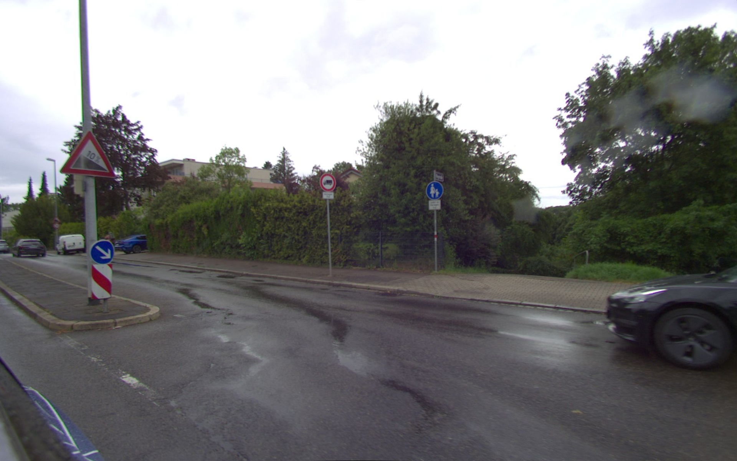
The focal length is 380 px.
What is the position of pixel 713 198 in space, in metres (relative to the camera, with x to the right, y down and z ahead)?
(15.64, -1.34, 17.06)

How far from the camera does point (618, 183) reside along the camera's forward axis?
18692mm

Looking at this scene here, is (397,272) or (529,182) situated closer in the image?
(397,272)

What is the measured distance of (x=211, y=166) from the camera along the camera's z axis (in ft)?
148

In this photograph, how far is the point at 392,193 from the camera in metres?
13.2

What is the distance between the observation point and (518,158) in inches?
1127

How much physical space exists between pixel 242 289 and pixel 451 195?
11068 mm

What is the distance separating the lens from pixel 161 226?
85.0ft

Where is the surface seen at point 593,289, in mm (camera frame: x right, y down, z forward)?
(5504, 1392, 9152)

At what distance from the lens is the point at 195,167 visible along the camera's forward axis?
52.9 m

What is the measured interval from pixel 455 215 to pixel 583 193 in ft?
32.7

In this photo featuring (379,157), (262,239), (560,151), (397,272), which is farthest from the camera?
(560,151)

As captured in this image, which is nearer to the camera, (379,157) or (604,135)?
(379,157)

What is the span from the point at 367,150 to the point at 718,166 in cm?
1575

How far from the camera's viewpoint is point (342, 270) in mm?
13714

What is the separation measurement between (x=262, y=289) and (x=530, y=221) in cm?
2090

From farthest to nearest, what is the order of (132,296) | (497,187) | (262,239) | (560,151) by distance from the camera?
(497,187)
(560,151)
(262,239)
(132,296)

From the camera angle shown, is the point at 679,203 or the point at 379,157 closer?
the point at 379,157

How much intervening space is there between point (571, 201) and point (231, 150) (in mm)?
37064

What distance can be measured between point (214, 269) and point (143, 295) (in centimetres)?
658

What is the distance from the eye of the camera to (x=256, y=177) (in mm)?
60307

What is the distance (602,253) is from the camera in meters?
18.7

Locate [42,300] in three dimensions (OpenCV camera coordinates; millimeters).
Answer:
(-6923, 1485, 8268)
